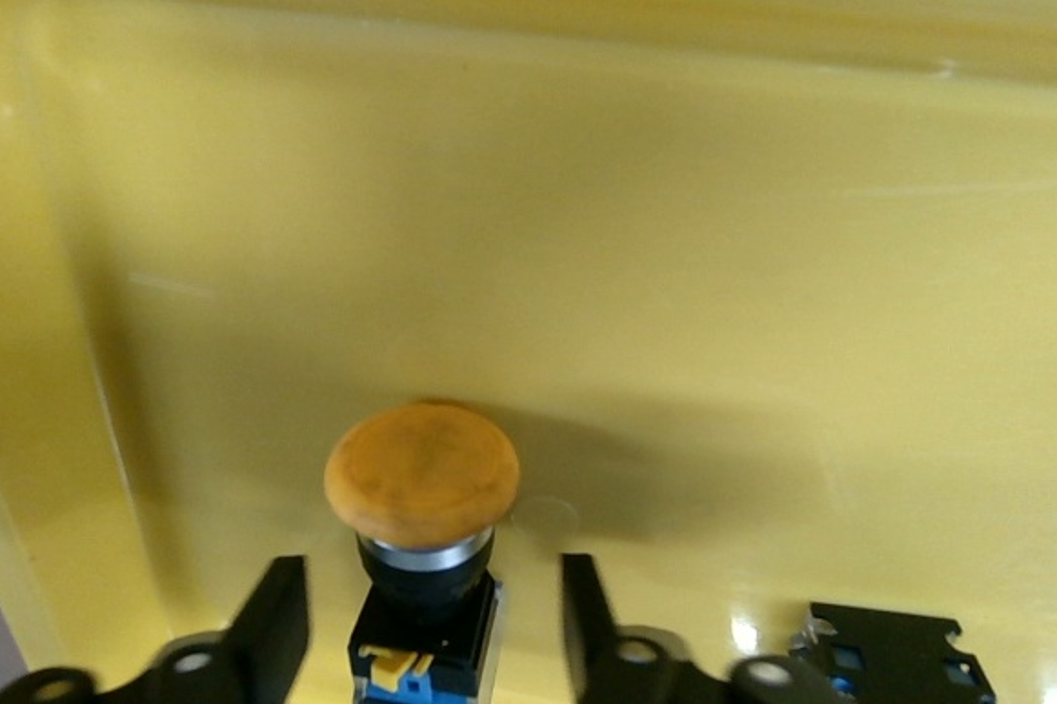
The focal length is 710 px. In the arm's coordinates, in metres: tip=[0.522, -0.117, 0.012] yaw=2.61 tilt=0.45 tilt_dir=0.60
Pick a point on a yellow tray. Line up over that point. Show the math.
Yellow tray: pixel (670, 181)
Spot straight below the gripper: (432, 586)
Gap right in the picture ≈ 0.043 m
Gap up in the picture ≈ 0.095 m
Picture right, in the arm's axes = (cos(yaw), sin(yaw)) = (cos(2.61), sin(2.61)) = (-0.862, 0.507)
Picture up, in the arm's axes = (-sin(yaw), cos(yaw)) = (-0.507, -0.862)
Move = gap right × picture right + gap up × picture up = 0.043 × (-0.862, 0.507) + 0.095 × (-0.507, -0.862) = (-0.085, -0.060) m
New position = tip + move = (0.522, -0.117) + (-0.085, -0.060) = (0.437, -0.177) m
Distance to move = √((-0.085)² + (-0.060)²) = 0.104 m
Lined up to begin with (within 0.02 m)? 0.104 ≥ 0.02, so no
